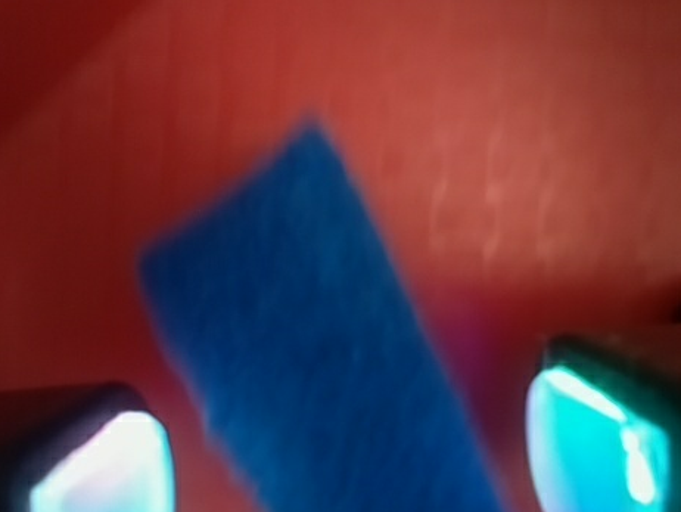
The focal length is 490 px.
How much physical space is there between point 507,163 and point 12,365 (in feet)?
0.35

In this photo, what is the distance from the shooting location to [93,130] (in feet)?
0.31

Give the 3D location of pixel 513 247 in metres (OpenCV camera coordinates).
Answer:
(0.035, -0.002, 0.097)

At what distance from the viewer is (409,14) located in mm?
94

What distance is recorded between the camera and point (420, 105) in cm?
9.5

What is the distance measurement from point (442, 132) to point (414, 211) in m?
0.02

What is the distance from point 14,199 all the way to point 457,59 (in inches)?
3.65

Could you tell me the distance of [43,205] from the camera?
9.4 centimetres

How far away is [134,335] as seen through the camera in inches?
3.78

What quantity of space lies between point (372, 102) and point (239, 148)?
0.03 m

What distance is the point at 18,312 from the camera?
0.10m

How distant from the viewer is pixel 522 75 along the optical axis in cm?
9.6

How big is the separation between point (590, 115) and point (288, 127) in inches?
2.43

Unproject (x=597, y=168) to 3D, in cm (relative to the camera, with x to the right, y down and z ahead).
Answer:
(5.3, -1.8, 9.7)

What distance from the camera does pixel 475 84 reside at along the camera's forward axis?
0.10 metres

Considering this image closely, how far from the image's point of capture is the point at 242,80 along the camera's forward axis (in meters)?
0.09

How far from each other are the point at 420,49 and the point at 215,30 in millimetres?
41

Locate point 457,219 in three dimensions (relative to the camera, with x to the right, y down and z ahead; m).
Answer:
(0.023, -0.007, 0.097)
